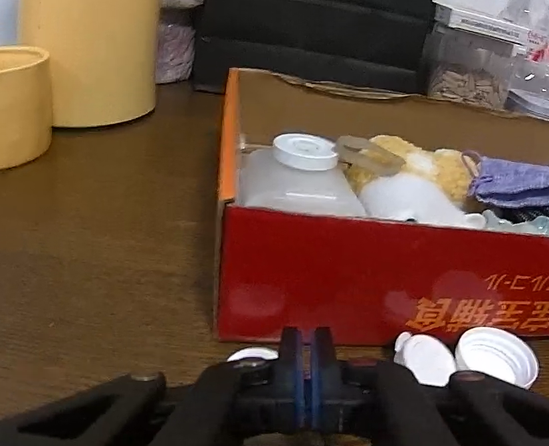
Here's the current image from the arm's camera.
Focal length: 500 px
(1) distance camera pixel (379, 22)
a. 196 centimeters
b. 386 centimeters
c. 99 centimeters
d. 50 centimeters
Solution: d. 50 centimeters
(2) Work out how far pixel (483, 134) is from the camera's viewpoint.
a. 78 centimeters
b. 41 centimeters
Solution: b. 41 centimeters
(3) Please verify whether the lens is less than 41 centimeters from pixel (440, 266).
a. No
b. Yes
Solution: b. Yes
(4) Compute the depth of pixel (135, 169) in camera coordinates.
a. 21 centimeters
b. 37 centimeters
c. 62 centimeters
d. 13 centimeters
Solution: b. 37 centimeters
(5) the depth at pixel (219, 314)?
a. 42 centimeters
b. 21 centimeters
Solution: b. 21 centimeters
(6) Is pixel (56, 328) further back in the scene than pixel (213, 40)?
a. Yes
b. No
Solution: b. No
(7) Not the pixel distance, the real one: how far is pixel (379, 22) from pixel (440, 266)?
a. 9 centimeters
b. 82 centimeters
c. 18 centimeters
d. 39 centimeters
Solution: d. 39 centimeters
